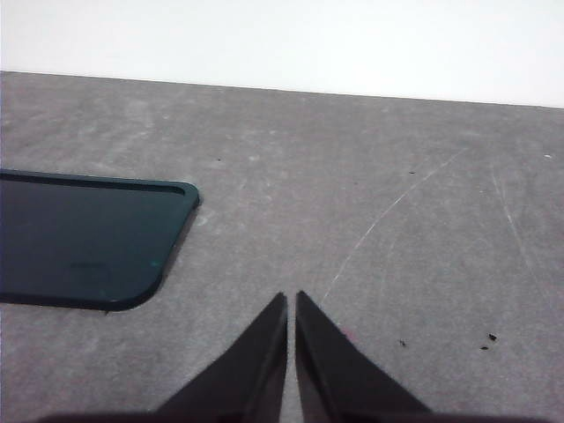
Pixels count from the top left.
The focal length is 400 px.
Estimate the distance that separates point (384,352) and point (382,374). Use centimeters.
18.2cm

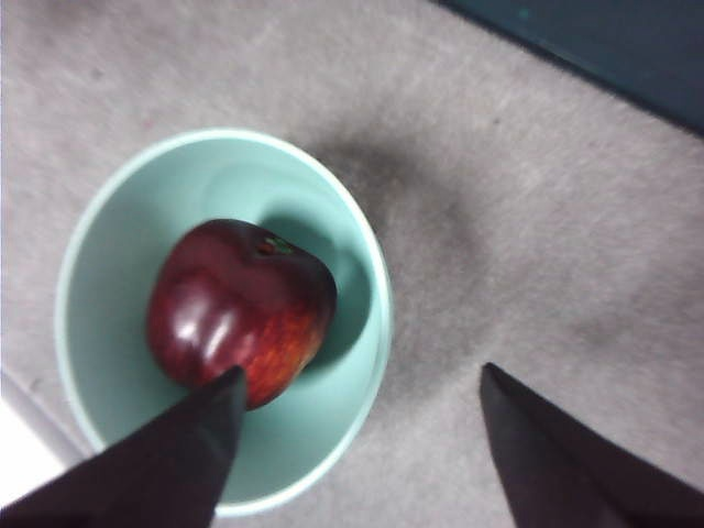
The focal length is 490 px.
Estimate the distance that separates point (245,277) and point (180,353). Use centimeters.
3.1cm

